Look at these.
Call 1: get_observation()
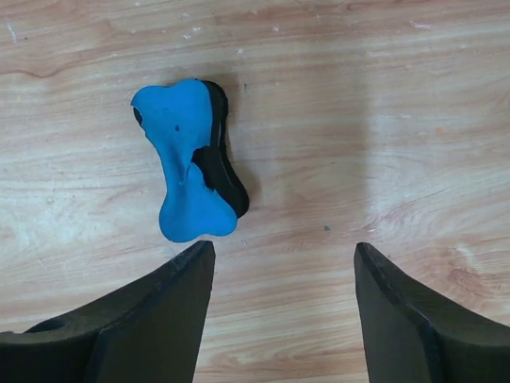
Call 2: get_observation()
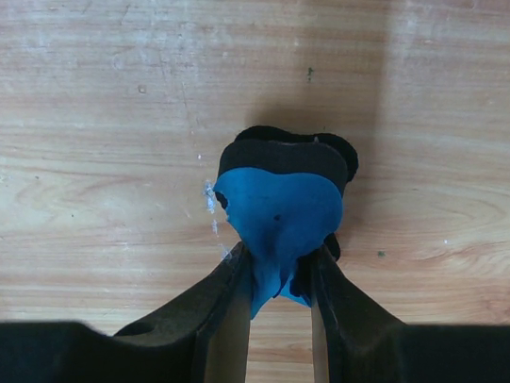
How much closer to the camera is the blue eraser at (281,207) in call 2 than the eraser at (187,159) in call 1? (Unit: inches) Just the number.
2.7
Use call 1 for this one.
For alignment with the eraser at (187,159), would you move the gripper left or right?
left
